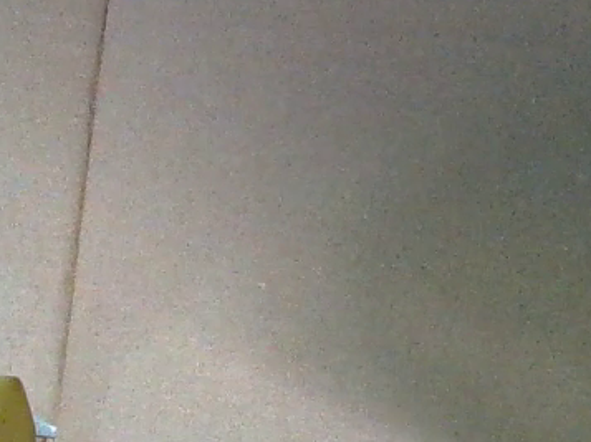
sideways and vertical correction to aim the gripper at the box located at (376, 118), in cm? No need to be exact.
Right 1 cm and up 3 cm
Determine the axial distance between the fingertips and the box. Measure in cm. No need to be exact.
5 cm
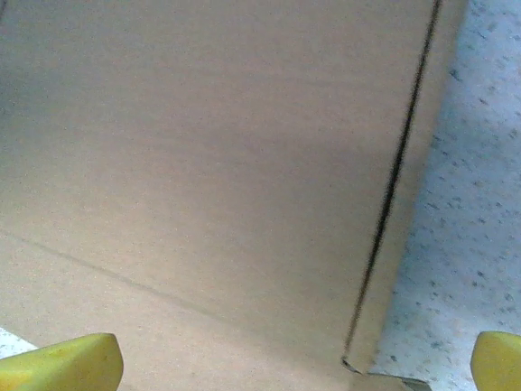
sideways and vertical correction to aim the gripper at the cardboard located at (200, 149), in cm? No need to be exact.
Left 4 cm and up 3 cm
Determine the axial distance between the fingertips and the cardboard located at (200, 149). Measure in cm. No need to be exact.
10 cm
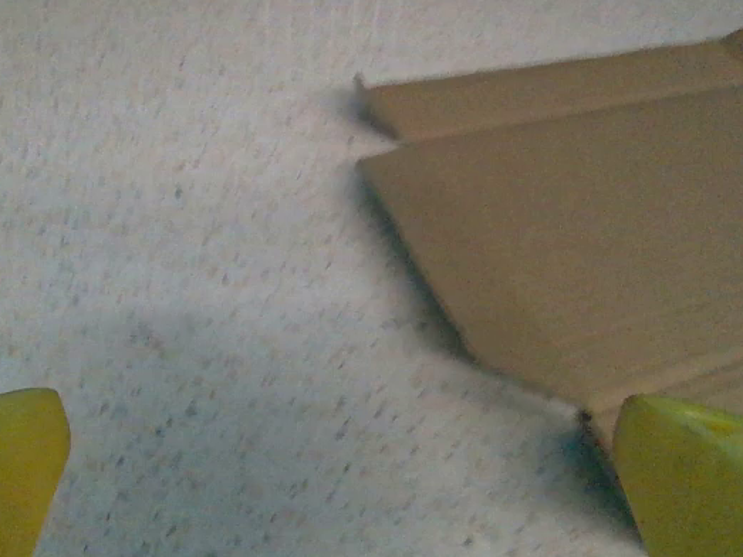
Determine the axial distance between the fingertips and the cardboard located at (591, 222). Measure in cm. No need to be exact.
18 cm
